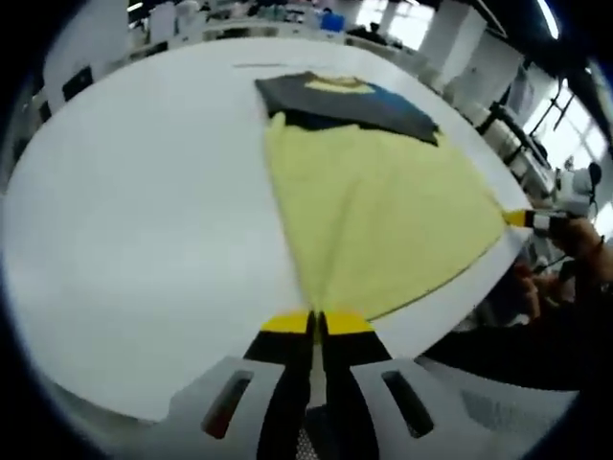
The distance between the lens and the garment @ x=383, y=220 is 173 millimetres.
Between the surface at x=328, y=297 and the surface at x=376, y=56, the greater distance from the camera belongs to the surface at x=376, y=56.
Measured in 3D, the distance from the garment @ x=383, y=220 to the table @ x=144, y=220 is 211 millimetres.
